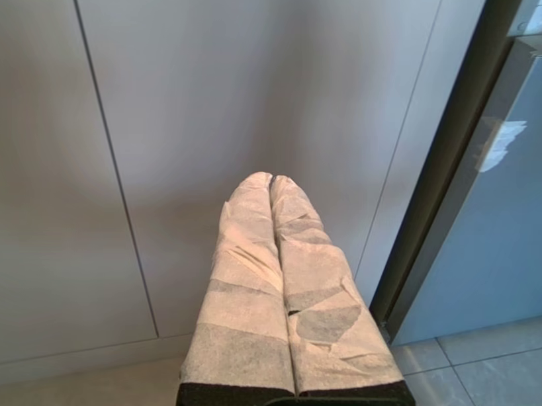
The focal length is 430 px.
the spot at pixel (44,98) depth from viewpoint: 0.503 meters
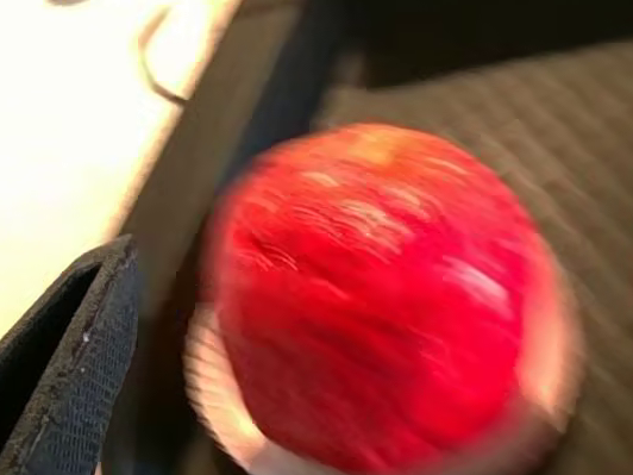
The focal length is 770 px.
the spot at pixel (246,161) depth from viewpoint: 0.287 meters
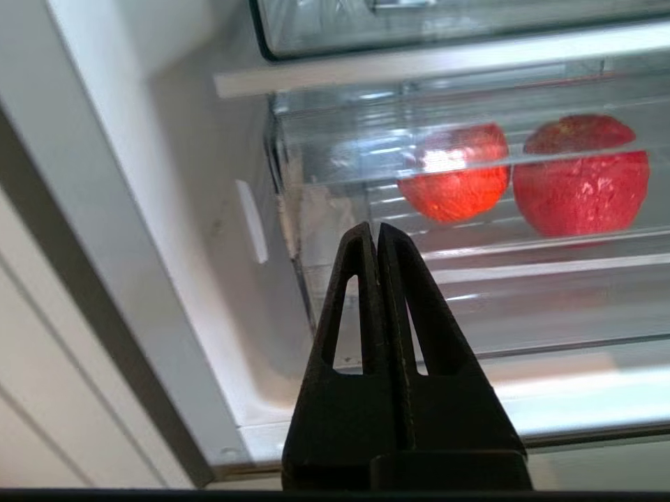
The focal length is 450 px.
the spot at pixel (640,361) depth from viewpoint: 0.238 meters
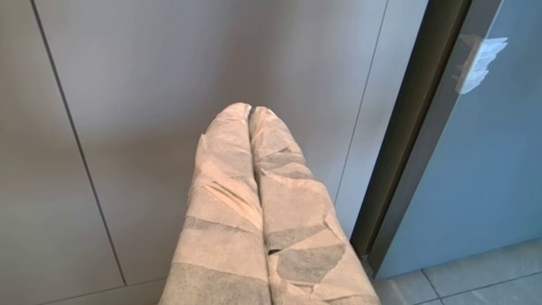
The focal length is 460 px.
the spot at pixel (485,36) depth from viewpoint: 0.650 meters
